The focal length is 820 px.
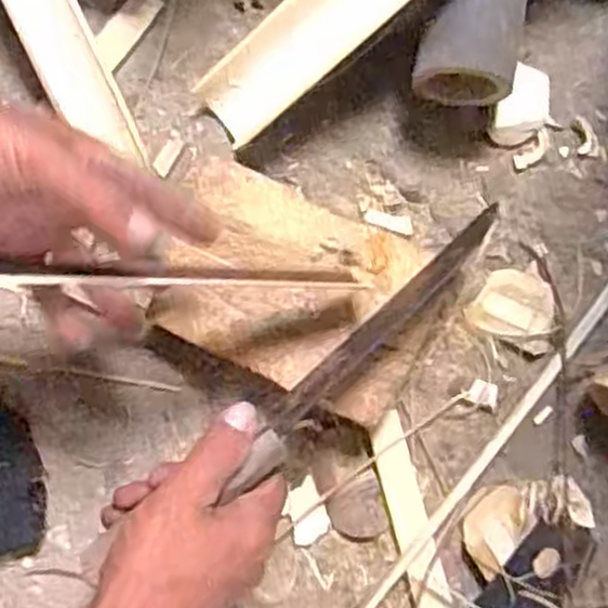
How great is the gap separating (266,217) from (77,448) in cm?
18.9

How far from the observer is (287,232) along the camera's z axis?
50.6 cm

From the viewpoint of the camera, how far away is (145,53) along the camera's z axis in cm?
55.6

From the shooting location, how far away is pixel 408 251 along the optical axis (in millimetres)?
514

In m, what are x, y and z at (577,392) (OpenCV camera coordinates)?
(0.171, 0.054, 0.542)

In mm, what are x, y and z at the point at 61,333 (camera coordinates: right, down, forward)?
(-160, 19, 532)

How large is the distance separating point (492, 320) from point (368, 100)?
0.17 meters

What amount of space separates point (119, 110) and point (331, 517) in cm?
30.2

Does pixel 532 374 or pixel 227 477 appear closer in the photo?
pixel 227 477

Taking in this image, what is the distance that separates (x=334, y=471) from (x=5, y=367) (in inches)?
8.73

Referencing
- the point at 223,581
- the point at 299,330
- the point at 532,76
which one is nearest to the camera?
the point at 223,581

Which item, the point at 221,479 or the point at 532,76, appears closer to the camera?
the point at 221,479

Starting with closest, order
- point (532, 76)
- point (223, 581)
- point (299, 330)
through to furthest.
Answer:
1. point (223, 581)
2. point (299, 330)
3. point (532, 76)

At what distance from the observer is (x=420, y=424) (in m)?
0.54

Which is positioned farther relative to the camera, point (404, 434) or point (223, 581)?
point (404, 434)

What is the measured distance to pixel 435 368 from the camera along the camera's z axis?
21.43 inches

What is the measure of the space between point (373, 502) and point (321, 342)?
0.364 ft

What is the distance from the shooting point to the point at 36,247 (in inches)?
16.12

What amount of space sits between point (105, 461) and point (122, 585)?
0.14 m

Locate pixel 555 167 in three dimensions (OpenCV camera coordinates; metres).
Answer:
(0.170, -0.094, 0.564)

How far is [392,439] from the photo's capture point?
0.54m

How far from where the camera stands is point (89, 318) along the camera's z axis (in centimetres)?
53.6

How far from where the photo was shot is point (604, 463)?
540 mm
